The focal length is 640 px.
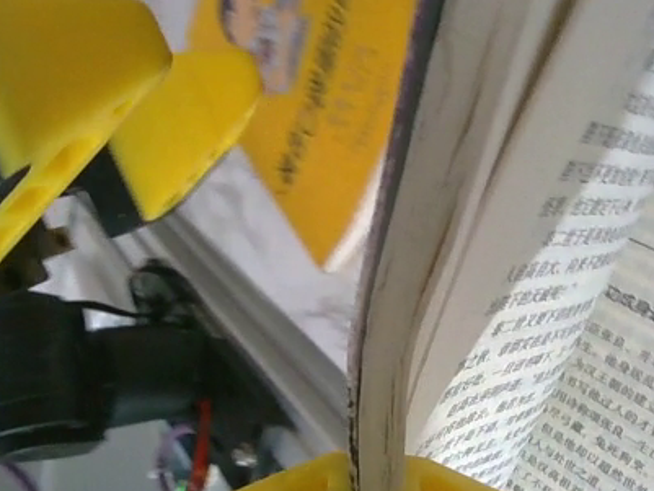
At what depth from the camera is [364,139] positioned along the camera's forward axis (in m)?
0.276

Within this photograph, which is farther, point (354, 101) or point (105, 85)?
point (354, 101)

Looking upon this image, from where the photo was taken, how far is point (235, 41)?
1.207ft

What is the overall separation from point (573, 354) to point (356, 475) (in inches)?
5.51

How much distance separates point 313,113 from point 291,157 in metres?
0.028

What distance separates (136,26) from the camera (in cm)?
12.4

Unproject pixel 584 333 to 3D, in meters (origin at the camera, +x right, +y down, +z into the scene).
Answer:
(0.077, 0.026, 0.188)

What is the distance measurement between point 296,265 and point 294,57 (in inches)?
4.16

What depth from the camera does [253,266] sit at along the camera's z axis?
0.380m

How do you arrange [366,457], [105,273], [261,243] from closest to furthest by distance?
[366,457] → [261,243] → [105,273]

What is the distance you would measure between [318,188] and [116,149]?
0.363 ft

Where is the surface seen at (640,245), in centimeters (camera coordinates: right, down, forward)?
(8.8, 0.0, 17.5)

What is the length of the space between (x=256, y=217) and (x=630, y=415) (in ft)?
0.794

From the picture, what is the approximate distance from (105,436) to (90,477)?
11.97 inches

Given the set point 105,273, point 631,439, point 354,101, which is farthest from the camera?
point 105,273

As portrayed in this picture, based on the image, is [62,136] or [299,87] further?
[299,87]

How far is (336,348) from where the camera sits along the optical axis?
31.3 cm

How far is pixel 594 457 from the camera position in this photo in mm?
188

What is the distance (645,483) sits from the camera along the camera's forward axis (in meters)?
0.177

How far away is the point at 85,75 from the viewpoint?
0.117m

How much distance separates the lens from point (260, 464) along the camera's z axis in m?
0.368

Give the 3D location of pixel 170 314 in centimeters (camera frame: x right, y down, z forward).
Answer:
(-10.9, 4.8, 45.7)

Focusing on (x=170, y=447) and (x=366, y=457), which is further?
(x=170, y=447)
